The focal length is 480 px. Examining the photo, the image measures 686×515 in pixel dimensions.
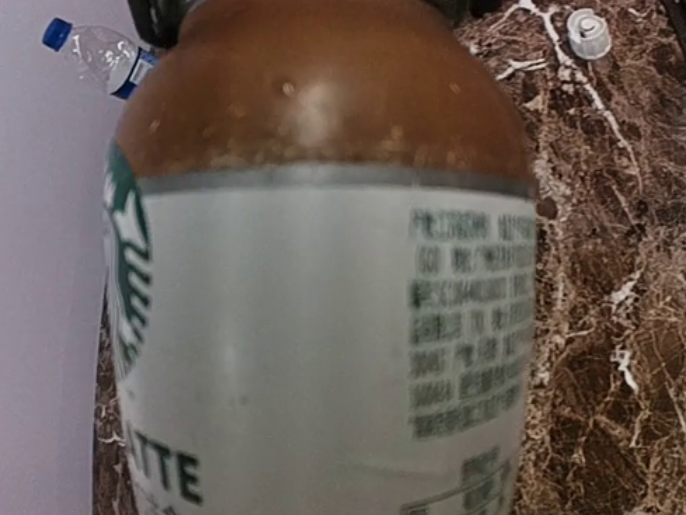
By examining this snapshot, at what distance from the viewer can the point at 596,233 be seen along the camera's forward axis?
0.290m

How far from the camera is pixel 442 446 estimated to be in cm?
5.5

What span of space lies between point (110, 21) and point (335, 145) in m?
0.860

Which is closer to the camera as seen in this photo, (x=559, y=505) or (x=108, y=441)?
(x=559, y=505)

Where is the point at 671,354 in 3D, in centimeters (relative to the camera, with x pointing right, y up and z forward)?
(20.3, -6.0, 24.6)

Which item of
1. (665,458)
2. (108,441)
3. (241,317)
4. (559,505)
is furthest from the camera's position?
(108,441)

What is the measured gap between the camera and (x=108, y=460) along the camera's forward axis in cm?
53.4

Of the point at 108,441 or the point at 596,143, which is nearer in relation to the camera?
the point at 596,143

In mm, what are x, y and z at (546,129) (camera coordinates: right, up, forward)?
(150, 93, 325)

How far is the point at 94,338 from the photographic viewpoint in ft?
2.065

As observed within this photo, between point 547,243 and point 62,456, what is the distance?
0.648 metres

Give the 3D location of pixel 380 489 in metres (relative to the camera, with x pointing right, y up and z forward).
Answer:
(0.005, -0.027, 0.052)

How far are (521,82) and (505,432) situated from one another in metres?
0.344

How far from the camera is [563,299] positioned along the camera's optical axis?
29.5cm

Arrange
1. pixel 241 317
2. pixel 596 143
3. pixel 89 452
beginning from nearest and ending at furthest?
pixel 241 317 → pixel 596 143 → pixel 89 452

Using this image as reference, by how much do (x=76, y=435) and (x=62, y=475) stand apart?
0.205ft

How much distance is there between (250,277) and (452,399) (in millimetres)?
28

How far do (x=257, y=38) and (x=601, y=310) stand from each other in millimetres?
293

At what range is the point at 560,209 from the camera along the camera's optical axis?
308 millimetres

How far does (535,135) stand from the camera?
32.9 centimetres

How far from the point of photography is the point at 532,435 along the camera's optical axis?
28.5cm

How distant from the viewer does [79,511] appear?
1.814 feet

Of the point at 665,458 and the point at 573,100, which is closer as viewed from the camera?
the point at 665,458
